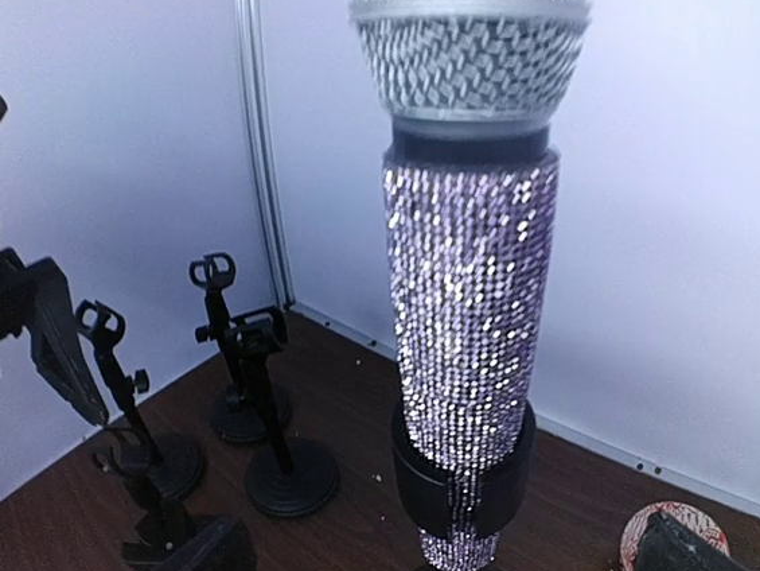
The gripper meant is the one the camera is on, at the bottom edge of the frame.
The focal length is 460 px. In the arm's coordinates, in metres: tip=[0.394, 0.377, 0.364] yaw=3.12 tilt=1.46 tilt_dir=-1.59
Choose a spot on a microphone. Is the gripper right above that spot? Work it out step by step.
Microphone: pixel (470, 322)
Spot straight below the gripper: below the image
Gap right in the image ≈ 0.006 m
Gap up in the image ≈ 0.036 m
Image right, in the arm's axes = (cos(yaw), sin(yaw)) = (cos(3.12), sin(3.12)) = (-1.000, 0.022)
Image up, in the arm's axes = (-sin(yaw), cos(yaw)) = (-0.022, -1.000)
Move = gap right * image right + gap up * image up = 0.006 * (-1.000, 0.022) + 0.036 * (-0.022, -1.000) = (-0.007, -0.036) m
Target = tip + move = (0.394, 0.377) + (-0.007, -0.036) = (0.387, 0.341) m
Length of the move = sqrt((-0.007)^2 + (-0.036)^2) = 0.037 m
Lined up (within 0.02 m)? 0.037 >= 0.02, so no
